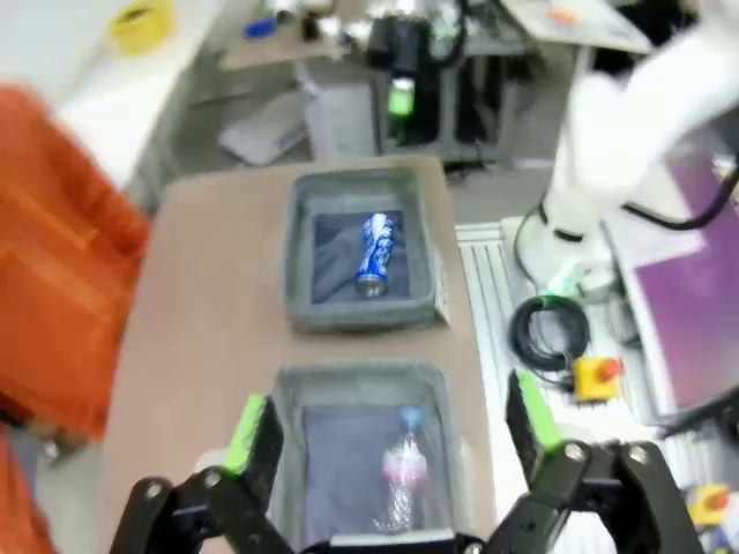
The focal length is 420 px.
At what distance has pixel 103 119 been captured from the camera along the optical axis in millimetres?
1058

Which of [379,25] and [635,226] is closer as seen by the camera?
[379,25]

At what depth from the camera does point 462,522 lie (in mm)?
419

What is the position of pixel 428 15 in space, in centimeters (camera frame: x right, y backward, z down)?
(8.1, -49.7, -37.4)

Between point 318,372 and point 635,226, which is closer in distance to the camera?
point 318,372

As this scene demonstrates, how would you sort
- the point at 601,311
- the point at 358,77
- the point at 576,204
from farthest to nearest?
the point at 358,77 → the point at 601,311 → the point at 576,204

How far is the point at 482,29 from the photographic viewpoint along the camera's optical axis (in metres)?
1.43

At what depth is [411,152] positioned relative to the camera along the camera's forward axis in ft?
6.55

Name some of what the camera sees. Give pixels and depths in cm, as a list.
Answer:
- can [372, 248]: 66.4 cm

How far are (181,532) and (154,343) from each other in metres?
0.64

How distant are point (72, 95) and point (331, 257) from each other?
167.6 cm

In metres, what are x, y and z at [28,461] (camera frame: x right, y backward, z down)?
(-1.542, -1.296, 0.800)

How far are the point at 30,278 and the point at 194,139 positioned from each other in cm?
219.3

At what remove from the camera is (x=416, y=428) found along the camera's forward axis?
54.7 centimetres

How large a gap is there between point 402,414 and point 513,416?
45.2cm

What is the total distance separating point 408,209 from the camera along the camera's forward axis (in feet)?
2.45

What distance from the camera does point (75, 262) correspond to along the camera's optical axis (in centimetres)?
54.5

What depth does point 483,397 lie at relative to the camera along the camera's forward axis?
576 mm
